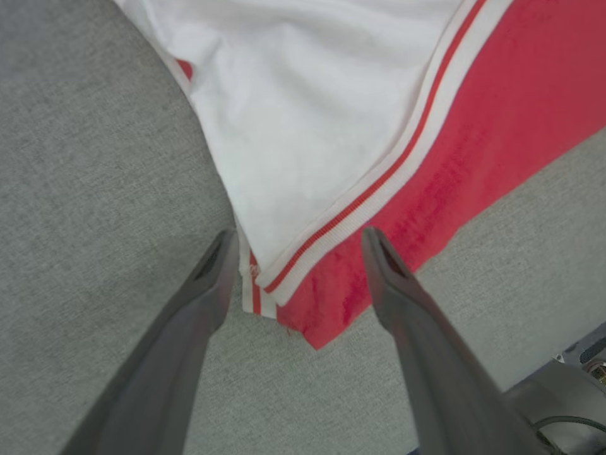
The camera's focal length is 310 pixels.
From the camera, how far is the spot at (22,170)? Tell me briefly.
The z-distance from the camera to the spot at (22,170) is 115 millimetres.

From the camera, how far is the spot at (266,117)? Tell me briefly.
The z-distance from the camera to the spot at (266,117) is 122 millimetres.

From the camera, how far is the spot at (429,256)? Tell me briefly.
The z-distance from the camera to the spot at (429,256) is 155 millimetres.

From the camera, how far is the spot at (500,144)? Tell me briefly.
The z-distance from the camera to the spot at (500,144) is 147 millimetres.

